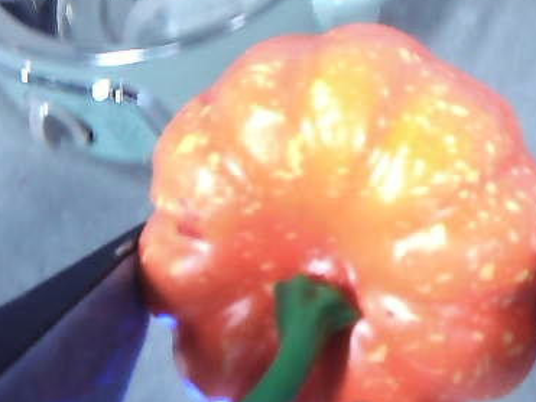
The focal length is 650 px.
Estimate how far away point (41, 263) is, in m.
0.411
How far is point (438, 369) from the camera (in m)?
0.079
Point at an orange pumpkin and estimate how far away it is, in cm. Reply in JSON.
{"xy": [359, 220], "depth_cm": 9.9}
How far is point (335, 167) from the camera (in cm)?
9.8
